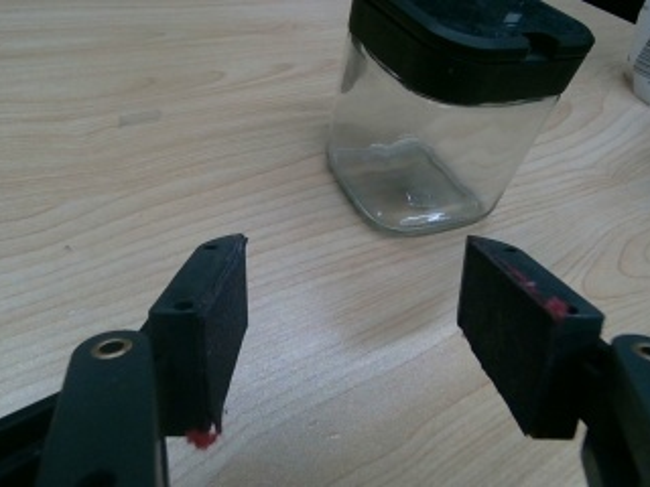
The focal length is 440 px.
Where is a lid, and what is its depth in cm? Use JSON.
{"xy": [472, 51], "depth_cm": 14.0}
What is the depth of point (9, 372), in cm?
12.9
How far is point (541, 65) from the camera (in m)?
0.153
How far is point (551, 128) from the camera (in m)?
0.293
